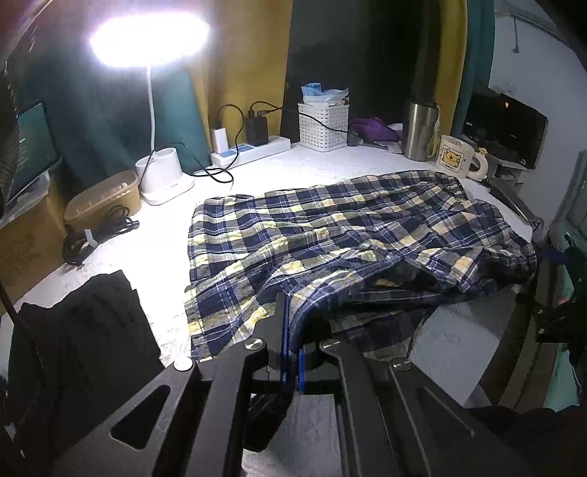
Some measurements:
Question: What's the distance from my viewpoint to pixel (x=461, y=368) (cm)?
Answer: 14.6 cm

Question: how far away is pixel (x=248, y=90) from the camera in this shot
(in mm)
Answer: 410 mm

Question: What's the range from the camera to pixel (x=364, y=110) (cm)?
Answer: 62.0 cm

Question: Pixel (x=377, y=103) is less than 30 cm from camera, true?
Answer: no

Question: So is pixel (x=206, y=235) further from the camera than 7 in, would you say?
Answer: yes

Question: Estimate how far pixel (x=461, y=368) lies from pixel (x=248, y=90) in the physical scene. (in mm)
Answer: 594 mm

